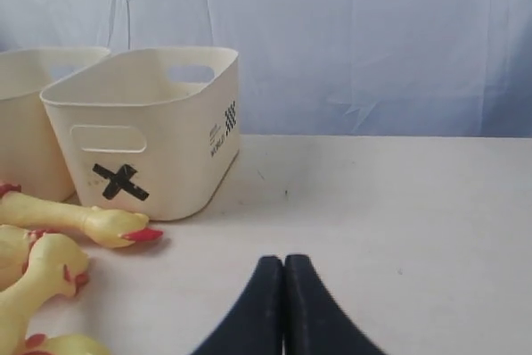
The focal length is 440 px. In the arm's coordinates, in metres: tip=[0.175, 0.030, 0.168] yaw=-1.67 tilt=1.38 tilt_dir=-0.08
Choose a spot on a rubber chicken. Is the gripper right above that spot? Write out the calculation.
Rubber chicken: at (111, 227)
Going straight down, the gripper lands: below the image
Offset right in the image ≈ -0.179 m
Offset up in the image ≈ 0.260 m
Image right, in the arm's axes = (cos(yaw), sin(yaw)) = (cos(-1.67), sin(-1.67)) = (-0.099, -0.995)
Image up, in the arm's axes = (-sin(yaw), cos(yaw)) = (0.995, -0.099)
Move = offset right × image right + offset up × image up = -0.179 × (-0.099, -0.995) + 0.260 × (0.995, -0.099) = (0.276, 0.152) m
Goal = tip + move = (0.175, 0.030) + (0.276, 0.152) = (0.451, 0.182) m
Length of the move = √(0.276² + 0.152²) = 0.315 m
Lined up (within 0.02 m)? 0.315 ≥ 0.02, so no
